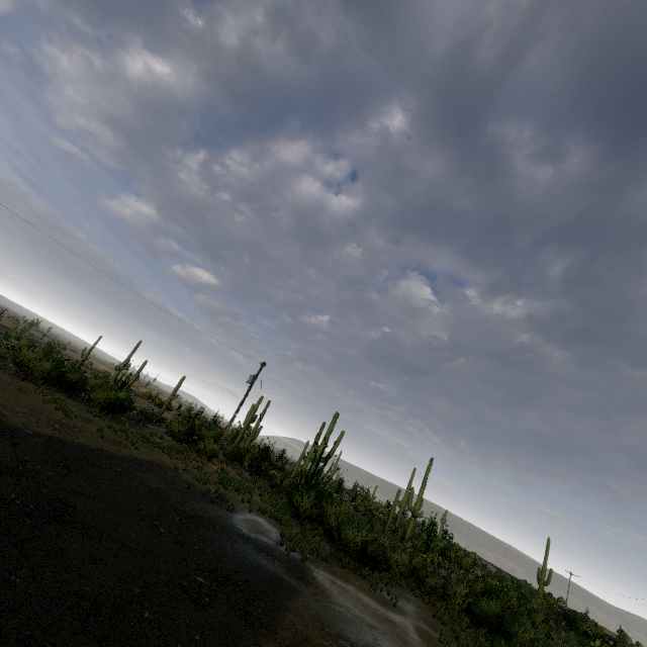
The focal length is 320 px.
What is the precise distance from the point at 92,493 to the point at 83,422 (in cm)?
947

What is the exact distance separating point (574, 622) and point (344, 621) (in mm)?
42675

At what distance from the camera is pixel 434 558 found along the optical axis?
28.1 metres

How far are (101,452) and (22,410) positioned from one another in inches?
135

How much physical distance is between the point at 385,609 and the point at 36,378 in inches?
783

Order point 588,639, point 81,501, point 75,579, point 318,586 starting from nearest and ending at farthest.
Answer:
1. point 75,579
2. point 81,501
3. point 318,586
4. point 588,639

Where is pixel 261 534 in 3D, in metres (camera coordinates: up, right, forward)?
(-8.29, -2.44, 12.72)

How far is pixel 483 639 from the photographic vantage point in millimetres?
12750

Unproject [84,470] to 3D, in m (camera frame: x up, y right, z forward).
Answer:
(-4.24, -6.89, 9.33)

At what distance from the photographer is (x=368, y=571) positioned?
14.3m

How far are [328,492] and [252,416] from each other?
1196 cm

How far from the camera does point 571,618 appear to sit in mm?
34312

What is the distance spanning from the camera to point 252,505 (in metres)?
15.4

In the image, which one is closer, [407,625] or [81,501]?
[81,501]

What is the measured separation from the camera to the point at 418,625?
11711mm

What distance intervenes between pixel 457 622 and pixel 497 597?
1027 centimetres

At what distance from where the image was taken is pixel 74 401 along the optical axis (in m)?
18.5

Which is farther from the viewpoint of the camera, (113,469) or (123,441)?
(123,441)

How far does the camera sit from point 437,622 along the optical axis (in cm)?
1341

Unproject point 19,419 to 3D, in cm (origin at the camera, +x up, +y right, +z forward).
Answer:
(-326, -1037, 1104)

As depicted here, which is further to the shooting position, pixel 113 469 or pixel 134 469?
pixel 134 469

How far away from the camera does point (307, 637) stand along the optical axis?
683 centimetres

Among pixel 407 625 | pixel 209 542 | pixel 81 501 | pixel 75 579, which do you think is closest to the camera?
pixel 75 579
